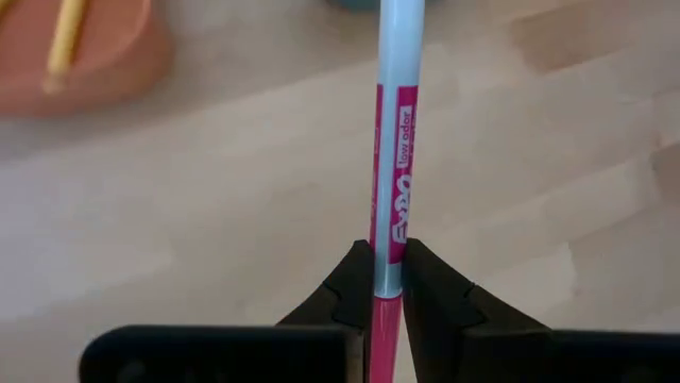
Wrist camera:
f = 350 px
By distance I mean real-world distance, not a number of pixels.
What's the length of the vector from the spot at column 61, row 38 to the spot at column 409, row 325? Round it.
10in
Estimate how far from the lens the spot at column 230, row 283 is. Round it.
9in
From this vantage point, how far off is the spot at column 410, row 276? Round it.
3in
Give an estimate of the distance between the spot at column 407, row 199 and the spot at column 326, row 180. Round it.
6in
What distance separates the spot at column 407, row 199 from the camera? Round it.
4in
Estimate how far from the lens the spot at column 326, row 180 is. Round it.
10in
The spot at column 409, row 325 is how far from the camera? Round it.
3in
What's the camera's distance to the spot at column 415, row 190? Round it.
10in
